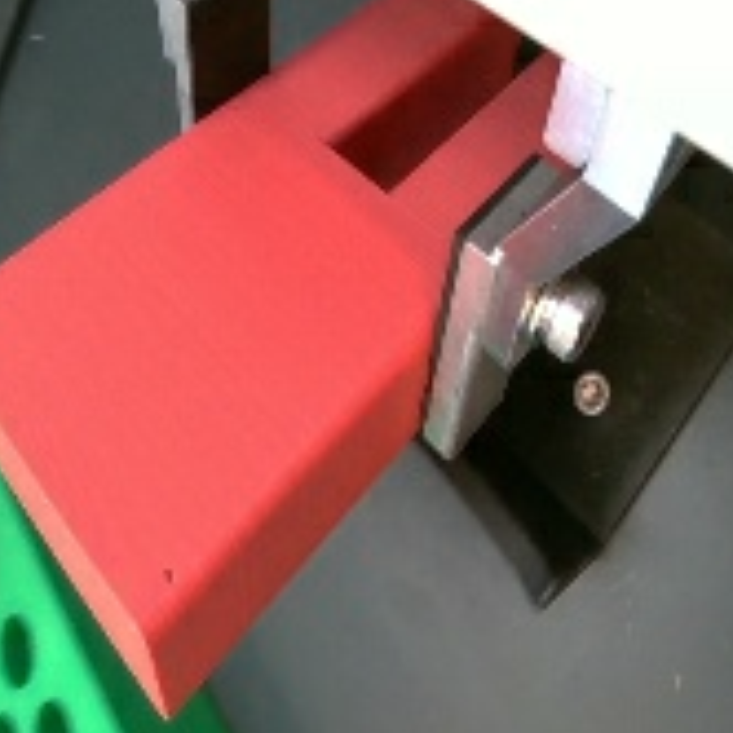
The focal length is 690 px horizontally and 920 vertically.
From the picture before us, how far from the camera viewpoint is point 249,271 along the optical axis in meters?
0.130

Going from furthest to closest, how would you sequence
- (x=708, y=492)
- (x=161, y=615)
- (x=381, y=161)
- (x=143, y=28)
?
(x=143, y=28), (x=708, y=492), (x=381, y=161), (x=161, y=615)

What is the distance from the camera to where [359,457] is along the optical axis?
0.126 meters

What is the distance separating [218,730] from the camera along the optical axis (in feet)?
0.871

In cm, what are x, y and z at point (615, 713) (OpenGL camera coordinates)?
(7.4, -7.8, -21.0)

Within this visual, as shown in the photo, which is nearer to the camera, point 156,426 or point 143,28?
point 156,426

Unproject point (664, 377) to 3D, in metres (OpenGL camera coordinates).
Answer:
(0.083, -0.003, -0.204)

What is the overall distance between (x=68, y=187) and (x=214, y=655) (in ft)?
0.872

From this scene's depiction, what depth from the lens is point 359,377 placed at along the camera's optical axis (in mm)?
120

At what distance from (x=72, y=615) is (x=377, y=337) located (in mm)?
182

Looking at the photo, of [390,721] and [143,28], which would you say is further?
[143,28]

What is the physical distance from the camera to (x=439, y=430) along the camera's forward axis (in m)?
0.139

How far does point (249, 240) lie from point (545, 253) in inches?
2.18

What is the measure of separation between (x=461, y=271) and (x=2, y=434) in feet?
0.258

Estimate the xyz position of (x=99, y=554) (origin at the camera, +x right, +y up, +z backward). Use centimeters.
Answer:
(-3.9, -2.1, -9.7)

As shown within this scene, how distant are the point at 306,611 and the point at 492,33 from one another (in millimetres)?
160

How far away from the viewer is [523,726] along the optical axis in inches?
8.71

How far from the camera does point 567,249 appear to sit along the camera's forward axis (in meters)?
0.113

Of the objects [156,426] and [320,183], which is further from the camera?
[320,183]

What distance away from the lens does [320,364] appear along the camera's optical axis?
120mm

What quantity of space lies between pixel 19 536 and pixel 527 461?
0.191 m

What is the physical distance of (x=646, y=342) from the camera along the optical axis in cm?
20.7

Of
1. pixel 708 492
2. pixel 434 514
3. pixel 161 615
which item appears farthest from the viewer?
pixel 434 514
